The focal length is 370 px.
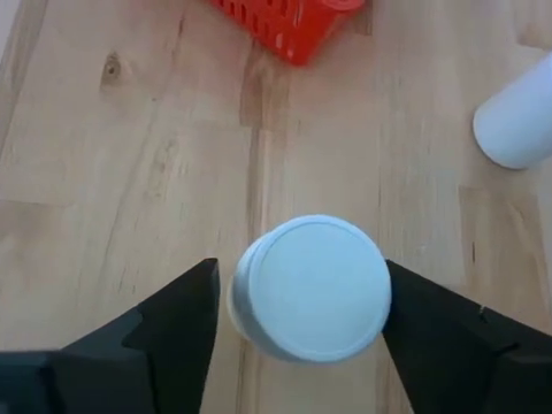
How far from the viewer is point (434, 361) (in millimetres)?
75

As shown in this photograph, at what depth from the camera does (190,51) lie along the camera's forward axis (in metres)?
0.182

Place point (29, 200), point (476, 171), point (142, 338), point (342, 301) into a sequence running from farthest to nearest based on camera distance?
point (476, 171) → point (29, 200) → point (342, 301) → point (142, 338)

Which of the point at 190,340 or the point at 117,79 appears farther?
the point at 117,79

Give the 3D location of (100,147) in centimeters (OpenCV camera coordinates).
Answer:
(-7.7, -2.6, 16.1)

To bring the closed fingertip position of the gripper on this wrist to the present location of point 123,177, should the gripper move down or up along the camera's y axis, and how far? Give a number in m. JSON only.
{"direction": "up", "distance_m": 0.033}

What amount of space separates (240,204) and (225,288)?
1.46 inches

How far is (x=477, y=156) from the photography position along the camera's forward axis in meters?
0.194

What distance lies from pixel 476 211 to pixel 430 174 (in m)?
0.029

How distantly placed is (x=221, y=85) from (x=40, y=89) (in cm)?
8.1

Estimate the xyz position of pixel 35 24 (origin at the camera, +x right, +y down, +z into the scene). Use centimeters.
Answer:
(-11.4, -8.6, 17.1)

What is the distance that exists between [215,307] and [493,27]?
23.2cm

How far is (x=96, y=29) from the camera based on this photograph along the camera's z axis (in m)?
0.176

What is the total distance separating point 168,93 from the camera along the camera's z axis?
174 mm

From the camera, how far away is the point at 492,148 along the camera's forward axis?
0.611 feet

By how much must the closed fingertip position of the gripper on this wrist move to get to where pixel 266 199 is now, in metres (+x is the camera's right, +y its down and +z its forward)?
(-0.011, -0.023, 0.058)

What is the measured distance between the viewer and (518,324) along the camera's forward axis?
6.8cm

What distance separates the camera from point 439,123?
0.643 feet

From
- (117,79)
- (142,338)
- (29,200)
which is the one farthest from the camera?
(117,79)

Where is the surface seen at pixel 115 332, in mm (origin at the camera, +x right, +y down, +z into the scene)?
(-27, 22, 62)

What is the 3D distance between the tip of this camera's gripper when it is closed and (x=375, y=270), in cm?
2.5

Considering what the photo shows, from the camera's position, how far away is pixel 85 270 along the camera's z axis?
0.147 m

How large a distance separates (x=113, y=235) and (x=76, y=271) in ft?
0.066

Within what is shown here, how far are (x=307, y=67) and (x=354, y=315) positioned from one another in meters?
0.141

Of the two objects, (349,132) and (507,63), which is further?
(507,63)

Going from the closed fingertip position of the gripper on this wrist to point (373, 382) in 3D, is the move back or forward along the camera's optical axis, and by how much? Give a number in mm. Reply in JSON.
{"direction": "forward", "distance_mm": 45}
